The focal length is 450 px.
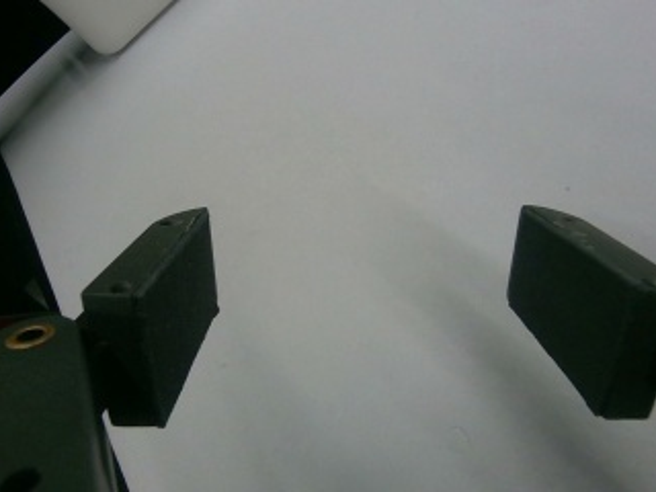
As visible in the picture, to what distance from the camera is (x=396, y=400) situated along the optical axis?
139 millimetres

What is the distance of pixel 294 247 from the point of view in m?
0.191

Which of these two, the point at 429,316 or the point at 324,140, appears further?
the point at 324,140

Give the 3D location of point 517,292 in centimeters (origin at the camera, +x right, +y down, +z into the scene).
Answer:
(4.4, 1.1, 10.3)

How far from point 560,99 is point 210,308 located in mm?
151

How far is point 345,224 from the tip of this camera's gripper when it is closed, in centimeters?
7.4

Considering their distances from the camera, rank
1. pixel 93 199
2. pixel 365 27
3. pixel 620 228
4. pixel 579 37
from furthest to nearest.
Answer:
pixel 93 199 → pixel 365 27 → pixel 579 37 → pixel 620 228

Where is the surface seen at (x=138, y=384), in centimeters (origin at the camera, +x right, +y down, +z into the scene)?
(-3.2, 2.4, 7.6)

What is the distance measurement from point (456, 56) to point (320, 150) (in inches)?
3.00

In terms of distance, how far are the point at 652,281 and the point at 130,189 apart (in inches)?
10.70

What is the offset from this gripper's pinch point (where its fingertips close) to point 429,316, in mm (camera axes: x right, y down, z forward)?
(24, 17, 36)

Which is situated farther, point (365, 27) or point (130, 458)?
point (365, 27)

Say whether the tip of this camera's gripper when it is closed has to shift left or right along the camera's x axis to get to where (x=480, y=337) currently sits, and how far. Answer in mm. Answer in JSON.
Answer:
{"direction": "right", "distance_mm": 38}

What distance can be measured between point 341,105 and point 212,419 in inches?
6.11

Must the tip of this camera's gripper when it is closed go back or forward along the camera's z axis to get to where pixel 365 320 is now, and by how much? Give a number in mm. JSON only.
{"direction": "forward", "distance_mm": 46}

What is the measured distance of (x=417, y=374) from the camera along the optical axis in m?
0.141

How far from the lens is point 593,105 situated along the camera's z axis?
0.161 metres

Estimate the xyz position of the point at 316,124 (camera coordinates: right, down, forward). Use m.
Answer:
(-0.006, -0.062, 0.225)

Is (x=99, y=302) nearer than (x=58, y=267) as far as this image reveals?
Yes

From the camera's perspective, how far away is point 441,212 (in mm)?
167

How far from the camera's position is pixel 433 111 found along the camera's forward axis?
7.66 inches

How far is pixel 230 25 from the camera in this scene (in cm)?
32.5

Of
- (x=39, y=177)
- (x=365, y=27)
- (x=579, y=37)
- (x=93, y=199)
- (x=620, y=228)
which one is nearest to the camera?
(x=620, y=228)

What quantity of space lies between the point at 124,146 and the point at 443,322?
25.6 cm

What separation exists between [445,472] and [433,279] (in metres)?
0.060

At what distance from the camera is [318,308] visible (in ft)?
0.558

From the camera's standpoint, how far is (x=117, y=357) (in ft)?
0.242
